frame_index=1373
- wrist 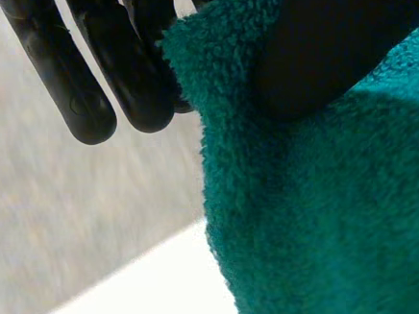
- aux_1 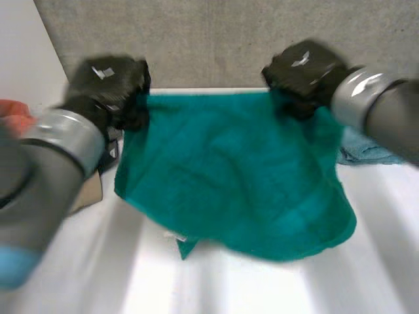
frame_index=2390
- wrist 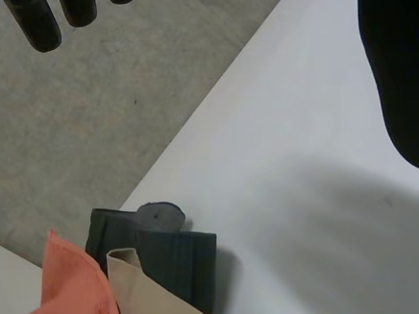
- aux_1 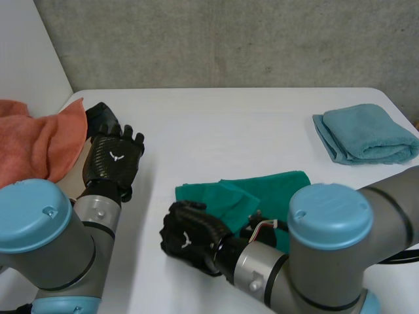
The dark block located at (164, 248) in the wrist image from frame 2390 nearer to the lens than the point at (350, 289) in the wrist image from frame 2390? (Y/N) N
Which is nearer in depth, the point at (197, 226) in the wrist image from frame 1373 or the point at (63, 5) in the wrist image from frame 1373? The point at (63, 5) in the wrist image from frame 1373
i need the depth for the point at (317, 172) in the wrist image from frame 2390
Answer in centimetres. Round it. 30 cm
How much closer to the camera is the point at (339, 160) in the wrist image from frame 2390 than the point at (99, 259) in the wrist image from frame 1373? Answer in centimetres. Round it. 42 cm
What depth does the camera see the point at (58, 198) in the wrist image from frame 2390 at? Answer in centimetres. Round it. 70 cm
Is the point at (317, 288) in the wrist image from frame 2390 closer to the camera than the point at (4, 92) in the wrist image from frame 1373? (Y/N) Y
